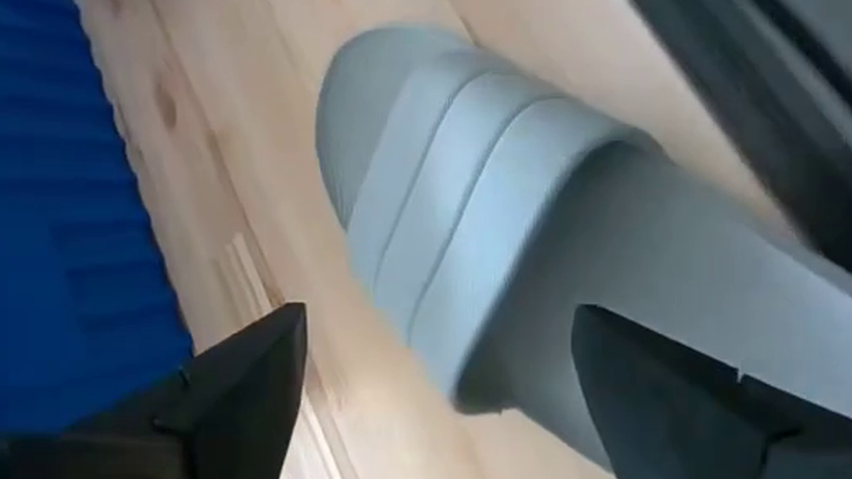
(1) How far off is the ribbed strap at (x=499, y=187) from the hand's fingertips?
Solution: Approx. 0.055 m
